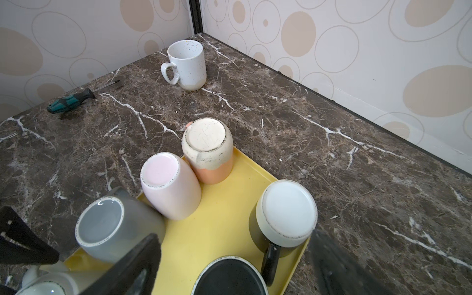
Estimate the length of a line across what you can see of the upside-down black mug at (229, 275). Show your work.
Actual size ≈ 6.4 cm
Opposite edges: (199, 275), (260, 275)
Size in pixels = 260 - 199 = 61 px
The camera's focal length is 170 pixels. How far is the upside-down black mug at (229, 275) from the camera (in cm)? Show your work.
Distance = focal length * actual size / size in pixels = 170 * 6.4 / 61 = 17.8 cm
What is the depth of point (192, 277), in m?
0.247
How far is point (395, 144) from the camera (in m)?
0.385
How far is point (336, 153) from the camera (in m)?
0.370
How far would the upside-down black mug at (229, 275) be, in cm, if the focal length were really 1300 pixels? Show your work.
Distance = focal length * actual size / size in pixels = 1300 * 6.4 / 61 = 136.4 cm
